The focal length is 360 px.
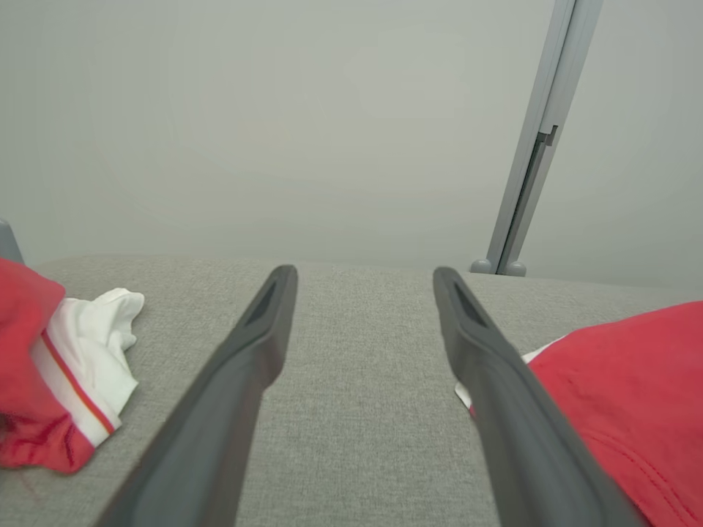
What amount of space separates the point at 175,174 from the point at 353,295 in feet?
1.580

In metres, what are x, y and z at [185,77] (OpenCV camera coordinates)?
(-0.263, -0.295, 0.571)

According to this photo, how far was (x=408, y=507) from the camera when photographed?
0.567ft

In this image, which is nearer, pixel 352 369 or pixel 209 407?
pixel 209 407

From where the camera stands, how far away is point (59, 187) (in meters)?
0.673

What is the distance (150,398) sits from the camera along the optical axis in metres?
0.223

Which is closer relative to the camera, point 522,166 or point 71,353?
point 71,353

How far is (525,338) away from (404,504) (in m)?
0.173

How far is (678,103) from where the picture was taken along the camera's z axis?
53.0cm

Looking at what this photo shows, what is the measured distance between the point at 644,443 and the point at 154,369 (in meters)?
0.290

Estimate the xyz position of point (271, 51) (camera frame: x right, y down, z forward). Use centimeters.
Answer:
(-12.3, -32.4, 54.5)

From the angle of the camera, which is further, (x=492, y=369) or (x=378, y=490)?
(x=378, y=490)

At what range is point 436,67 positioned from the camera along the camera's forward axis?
53.9cm

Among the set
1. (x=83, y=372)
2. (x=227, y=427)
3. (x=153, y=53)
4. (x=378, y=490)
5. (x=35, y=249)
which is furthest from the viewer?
(x=35, y=249)

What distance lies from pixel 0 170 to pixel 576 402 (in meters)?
0.939

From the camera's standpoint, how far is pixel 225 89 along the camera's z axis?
0.576 meters

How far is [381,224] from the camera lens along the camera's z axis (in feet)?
2.198

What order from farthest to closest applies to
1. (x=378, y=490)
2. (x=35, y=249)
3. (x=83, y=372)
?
(x=35, y=249) → (x=83, y=372) → (x=378, y=490)

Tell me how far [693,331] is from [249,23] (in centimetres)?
64.0

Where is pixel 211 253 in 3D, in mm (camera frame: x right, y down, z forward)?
(-275, -18, 721)

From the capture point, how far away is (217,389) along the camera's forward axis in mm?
69

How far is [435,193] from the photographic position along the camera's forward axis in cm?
63.5

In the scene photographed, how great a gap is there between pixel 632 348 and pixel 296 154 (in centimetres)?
54.2
